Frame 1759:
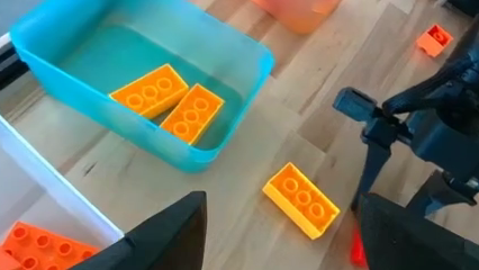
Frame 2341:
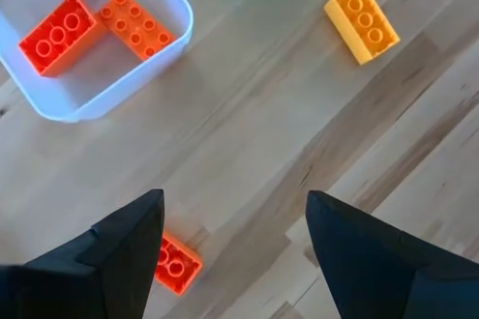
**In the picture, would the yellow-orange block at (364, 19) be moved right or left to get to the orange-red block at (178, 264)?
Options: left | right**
left

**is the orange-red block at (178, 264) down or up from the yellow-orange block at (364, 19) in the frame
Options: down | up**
down

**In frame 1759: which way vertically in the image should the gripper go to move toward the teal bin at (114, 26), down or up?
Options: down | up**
up

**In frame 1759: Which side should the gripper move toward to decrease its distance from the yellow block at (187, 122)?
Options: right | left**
left

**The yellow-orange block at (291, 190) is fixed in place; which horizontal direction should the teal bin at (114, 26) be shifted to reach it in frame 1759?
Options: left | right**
right

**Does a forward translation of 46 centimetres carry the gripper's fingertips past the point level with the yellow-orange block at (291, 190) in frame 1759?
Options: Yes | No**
Yes

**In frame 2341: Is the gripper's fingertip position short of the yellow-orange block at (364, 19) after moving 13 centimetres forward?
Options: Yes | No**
Yes

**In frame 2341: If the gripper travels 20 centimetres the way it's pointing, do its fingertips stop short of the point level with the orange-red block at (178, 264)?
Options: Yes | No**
No

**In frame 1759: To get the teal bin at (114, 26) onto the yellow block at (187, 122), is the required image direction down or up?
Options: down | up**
down

